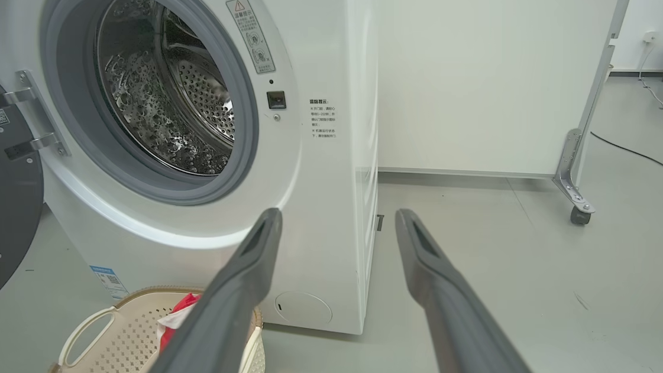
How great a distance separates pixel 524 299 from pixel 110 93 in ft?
3.009

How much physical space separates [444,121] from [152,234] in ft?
2.718

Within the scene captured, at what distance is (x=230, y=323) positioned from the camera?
64mm

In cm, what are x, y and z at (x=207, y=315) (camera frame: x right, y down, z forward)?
(-2.9, 3.0, 6.4)

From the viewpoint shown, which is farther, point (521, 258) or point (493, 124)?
point (493, 124)

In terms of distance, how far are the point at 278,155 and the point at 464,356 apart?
358mm

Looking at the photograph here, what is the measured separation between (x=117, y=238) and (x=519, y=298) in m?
0.828

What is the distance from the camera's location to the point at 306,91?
1.081 ft

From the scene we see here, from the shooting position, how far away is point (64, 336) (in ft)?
1.920

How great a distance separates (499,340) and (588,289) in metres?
0.803

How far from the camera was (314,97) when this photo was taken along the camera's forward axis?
33.1cm

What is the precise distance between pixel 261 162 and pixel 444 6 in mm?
676

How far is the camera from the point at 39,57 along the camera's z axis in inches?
15.50

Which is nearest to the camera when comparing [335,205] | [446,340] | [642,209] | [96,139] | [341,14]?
[446,340]

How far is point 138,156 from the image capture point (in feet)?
1.676

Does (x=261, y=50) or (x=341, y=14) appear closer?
(x=341, y=14)

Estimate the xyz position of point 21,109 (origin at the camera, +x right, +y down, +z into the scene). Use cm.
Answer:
(-45.8, -11.5, 40.9)

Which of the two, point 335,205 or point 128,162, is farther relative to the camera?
point 128,162

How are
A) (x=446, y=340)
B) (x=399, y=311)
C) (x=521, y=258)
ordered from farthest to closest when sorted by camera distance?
(x=521, y=258) > (x=399, y=311) > (x=446, y=340)

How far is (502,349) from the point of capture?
0.194 ft

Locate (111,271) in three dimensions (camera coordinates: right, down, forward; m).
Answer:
(-0.459, 0.176, 0.574)

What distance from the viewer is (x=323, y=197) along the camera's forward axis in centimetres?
39.2

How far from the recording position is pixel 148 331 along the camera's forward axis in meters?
0.519
